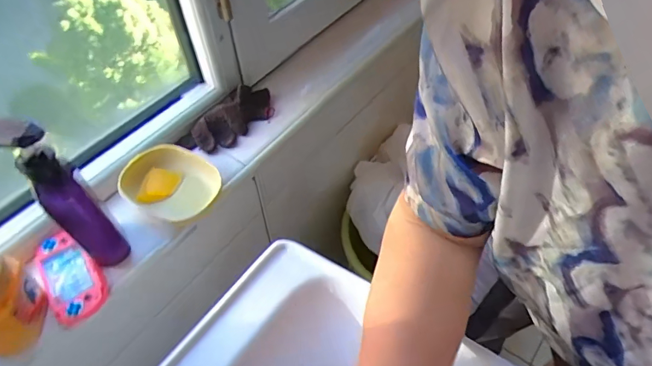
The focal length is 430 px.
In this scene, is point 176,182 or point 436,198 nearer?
point 436,198

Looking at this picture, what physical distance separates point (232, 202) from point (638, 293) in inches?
21.36

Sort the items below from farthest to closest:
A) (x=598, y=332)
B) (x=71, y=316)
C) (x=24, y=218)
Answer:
(x=24, y=218) > (x=71, y=316) > (x=598, y=332)

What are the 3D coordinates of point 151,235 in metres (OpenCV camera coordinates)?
(-0.237, 0.071, 0.578)

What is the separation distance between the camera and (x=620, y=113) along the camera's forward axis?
19.9 cm

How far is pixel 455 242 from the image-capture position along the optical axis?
0.331 m

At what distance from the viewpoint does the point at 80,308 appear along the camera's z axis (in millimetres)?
520

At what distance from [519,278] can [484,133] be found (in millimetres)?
145

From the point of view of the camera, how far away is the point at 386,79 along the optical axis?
0.958 metres

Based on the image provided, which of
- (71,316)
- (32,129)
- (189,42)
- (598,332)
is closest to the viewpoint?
(598,332)

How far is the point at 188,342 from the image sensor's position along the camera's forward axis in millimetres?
380

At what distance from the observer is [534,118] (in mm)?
230

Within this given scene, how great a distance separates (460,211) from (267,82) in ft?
1.843

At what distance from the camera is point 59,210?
474mm

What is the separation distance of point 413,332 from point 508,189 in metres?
0.122

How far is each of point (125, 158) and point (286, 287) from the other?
36.8 centimetres

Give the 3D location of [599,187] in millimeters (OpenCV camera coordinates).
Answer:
(145, 2, 226)

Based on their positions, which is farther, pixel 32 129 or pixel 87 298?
pixel 87 298

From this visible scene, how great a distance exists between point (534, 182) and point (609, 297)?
9.4 cm

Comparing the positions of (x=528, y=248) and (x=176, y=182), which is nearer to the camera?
(x=528, y=248)

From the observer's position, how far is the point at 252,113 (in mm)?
715

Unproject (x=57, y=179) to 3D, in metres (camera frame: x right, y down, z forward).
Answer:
(-0.293, -0.004, 0.465)

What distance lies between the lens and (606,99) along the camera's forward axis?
201 mm
